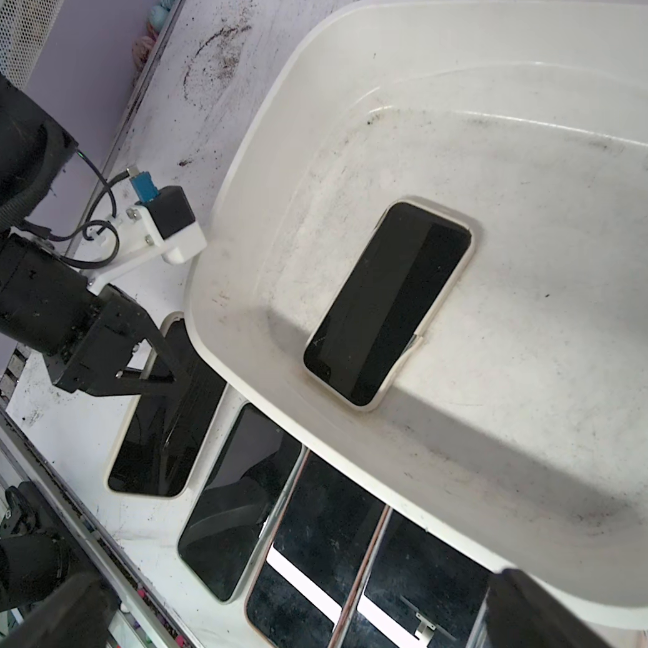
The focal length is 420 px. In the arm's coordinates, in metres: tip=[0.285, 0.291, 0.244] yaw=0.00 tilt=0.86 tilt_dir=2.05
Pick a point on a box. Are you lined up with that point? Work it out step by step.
Box: pixel (250, 164)
Spot straight below the gripper: (426, 534)
Error right in the picture ≈ -0.120 m
Error up in the picture ≈ 0.258 m
Picture right, in the arm's axes = (cos(yaw), sin(yaw)) = (cos(0.00), sin(0.00)) = (1.000, 0.000)
Picture up, in the arm's axes = (-sin(yaw), cos(yaw)) = (0.000, 1.000)
Move = error right * picture right + error up * picture up = -0.120 * (1.000, 0.000) + 0.258 * (0.000, 1.000) = (-0.120, 0.258) m
Goal = tip + move = (0.285, 0.291) + (-0.120, 0.258) = (0.165, 0.549) m
Length of the move = sqrt((-0.120)^2 + 0.258^2) = 0.285 m
Lined up (within 0.02 m)? 0.285 >= 0.02, so no
